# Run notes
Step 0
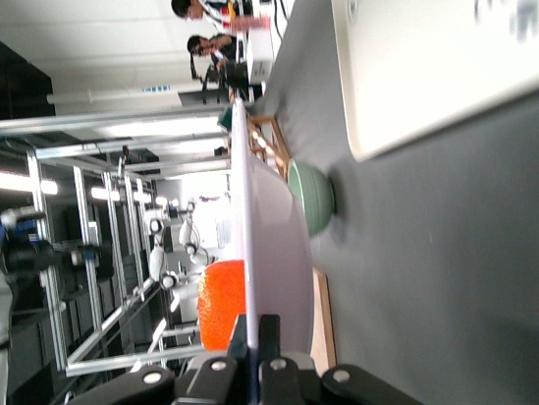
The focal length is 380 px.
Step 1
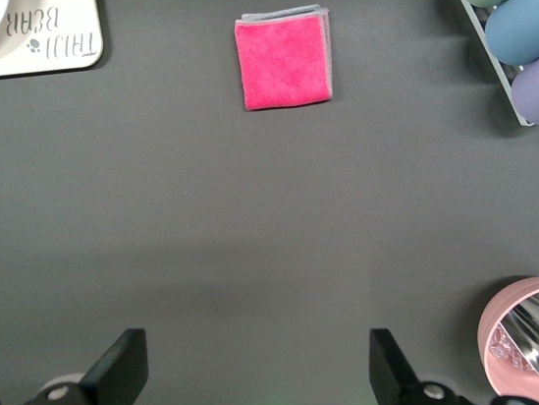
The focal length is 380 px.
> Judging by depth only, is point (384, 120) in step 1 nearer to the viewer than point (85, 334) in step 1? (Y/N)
Y
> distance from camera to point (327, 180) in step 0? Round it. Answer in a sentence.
The camera is 61 centimeters from point (327, 180) in step 0.
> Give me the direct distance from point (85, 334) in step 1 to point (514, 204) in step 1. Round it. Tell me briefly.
Estimated: 71 centimeters.
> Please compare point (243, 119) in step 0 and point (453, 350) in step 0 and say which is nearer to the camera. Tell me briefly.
Closer: point (243, 119) in step 0
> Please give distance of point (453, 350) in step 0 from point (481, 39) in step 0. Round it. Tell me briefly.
roughly 23 centimeters
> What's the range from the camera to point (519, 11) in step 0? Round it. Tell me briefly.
Roughly 20 centimeters.
